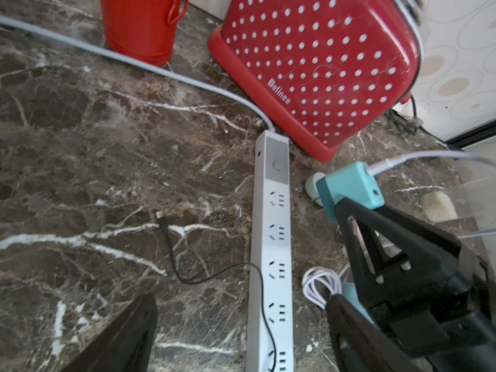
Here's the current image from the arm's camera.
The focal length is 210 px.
**If you stood opposite the camera facing the lens, which side is the red cup on, left or right?**
Right

**Suppose the left side of the image were blacked out. Would the red cup be hidden?**
Yes

